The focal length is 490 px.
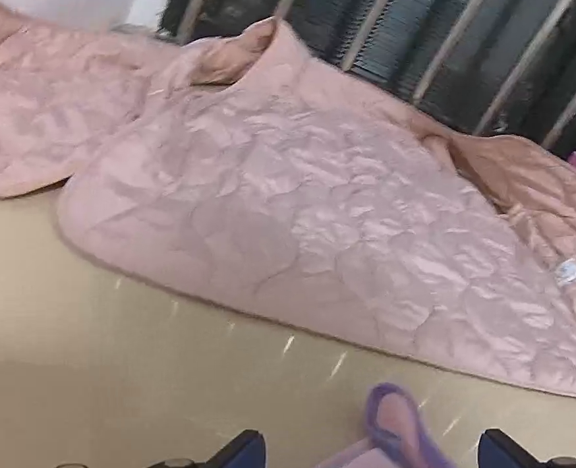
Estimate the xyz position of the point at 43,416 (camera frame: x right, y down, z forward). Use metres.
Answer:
(-0.116, 0.077, 0.197)

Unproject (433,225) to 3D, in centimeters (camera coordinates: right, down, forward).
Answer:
(15.6, -1.2, 51.7)

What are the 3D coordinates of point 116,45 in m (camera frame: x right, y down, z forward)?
(-0.217, -0.237, 0.559)

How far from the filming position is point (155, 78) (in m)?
0.472

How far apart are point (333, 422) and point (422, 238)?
26.9 cm

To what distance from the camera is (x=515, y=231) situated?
0.621 meters

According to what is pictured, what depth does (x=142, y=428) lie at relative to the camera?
211 millimetres

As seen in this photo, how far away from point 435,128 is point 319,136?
0.250m

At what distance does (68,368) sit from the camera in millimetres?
223

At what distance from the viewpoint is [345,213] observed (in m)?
0.451

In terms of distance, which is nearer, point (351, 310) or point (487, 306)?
point (351, 310)

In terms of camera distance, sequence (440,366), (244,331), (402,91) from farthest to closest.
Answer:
(402,91)
(440,366)
(244,331)

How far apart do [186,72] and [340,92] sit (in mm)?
295

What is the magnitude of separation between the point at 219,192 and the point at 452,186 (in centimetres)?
38.1

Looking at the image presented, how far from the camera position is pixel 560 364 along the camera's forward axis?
1.250 ft

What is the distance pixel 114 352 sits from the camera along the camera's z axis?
0.794 ft

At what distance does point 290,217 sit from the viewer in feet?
1.322

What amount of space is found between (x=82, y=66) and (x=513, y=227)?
0.583 m

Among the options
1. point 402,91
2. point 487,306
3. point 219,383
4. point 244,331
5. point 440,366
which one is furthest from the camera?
point 402,91

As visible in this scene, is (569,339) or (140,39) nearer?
(569,339)

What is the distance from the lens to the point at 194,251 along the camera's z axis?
1.040 ft

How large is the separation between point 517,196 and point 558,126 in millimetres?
217

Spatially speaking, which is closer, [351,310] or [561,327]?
[351,310]
